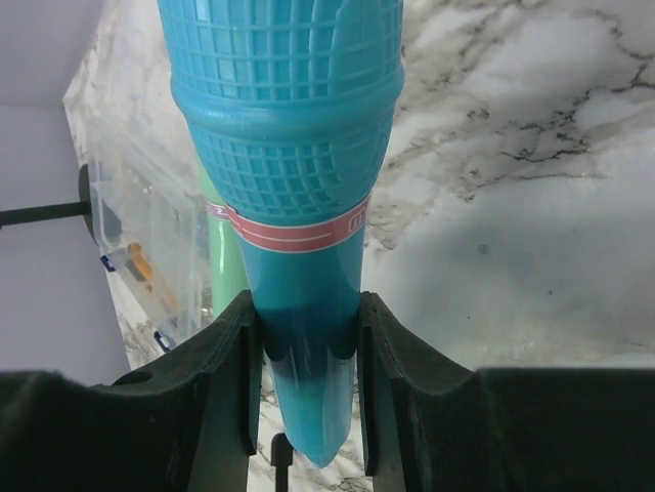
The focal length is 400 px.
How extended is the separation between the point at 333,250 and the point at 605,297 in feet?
0.315

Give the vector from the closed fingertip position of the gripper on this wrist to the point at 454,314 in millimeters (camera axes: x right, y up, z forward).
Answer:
(59, -8, 22)

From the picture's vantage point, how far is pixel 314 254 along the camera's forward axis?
9.3 cm

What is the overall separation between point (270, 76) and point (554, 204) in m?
0.111

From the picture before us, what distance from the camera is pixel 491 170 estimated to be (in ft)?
0.482

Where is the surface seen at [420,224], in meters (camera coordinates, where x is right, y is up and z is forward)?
(0.039, 0.010, 0.174)

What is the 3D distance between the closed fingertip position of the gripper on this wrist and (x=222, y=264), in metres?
0.111

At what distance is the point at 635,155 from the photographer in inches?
4.55

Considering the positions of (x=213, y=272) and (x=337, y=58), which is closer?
(x=337, y=58)

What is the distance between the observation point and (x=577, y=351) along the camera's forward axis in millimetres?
138

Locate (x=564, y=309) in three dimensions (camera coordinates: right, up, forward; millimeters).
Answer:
(81, -21, 138)

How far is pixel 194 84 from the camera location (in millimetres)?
69

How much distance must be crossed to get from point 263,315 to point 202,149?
53mm

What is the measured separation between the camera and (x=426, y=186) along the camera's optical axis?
0.552ft

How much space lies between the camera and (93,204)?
16.05 inches

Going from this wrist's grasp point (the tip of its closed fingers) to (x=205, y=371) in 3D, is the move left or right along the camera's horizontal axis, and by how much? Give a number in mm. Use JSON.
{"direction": "left", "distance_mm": 18}

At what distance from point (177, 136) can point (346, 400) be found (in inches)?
10.02

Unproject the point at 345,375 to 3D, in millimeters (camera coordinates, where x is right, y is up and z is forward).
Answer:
(5, -44, 138)

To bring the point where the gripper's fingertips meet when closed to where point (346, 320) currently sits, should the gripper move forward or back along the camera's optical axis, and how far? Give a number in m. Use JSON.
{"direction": "back", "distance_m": 0.031}

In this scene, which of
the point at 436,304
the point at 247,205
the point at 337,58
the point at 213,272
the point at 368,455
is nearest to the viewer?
the point at 337,58

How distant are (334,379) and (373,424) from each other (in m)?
0.034

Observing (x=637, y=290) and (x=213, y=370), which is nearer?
(x=213, y=370)

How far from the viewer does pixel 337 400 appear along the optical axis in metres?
0.146

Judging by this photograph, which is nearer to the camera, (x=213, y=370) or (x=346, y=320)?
(x=213, y=370)

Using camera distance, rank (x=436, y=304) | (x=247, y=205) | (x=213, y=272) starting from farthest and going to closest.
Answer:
(x=213, y=272) → (x=436, y=304) → (x=247, y=205)

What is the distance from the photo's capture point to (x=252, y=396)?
0.355 ft

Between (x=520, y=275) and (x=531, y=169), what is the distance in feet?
0.126
